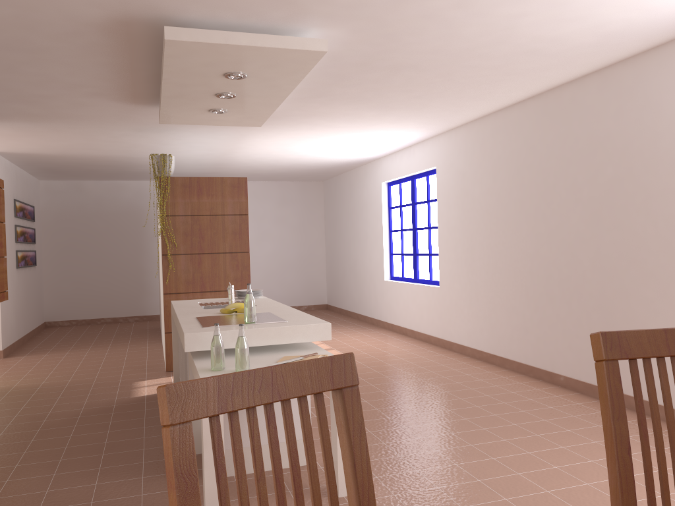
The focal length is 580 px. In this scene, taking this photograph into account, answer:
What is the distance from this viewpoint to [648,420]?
3.95 meters

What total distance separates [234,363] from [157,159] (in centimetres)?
350

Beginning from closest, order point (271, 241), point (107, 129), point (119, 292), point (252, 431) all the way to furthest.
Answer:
point (252, 431) < point (107, 129) < point (119, 292) < point (271, 241)

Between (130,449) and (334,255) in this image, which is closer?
(130,449)

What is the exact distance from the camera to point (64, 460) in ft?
11.5

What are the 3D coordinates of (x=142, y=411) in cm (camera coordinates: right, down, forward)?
(-151, 123, 454)

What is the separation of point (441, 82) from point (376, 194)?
4.21 m

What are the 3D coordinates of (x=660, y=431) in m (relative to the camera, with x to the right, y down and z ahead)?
(0.62, 0.34, 1.13)

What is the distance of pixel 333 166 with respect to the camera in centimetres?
927

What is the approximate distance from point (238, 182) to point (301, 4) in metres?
3.34

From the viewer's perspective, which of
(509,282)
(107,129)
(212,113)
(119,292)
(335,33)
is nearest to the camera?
(335,33)

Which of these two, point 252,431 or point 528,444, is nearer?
point 252,431

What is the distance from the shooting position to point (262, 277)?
11.0 metres

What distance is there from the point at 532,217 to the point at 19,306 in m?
6.83

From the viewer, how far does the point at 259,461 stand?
88 cm

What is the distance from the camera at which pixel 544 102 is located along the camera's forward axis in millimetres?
5007

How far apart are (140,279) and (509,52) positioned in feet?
26.8

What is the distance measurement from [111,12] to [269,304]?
2328mm

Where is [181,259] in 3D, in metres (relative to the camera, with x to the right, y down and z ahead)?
(-1.61, 0.06, 6.03)

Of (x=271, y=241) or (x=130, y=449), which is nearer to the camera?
(x=130, y=449)

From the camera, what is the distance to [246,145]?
7.12m

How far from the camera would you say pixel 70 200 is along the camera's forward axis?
32.9ft

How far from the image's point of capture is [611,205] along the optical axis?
432 cm
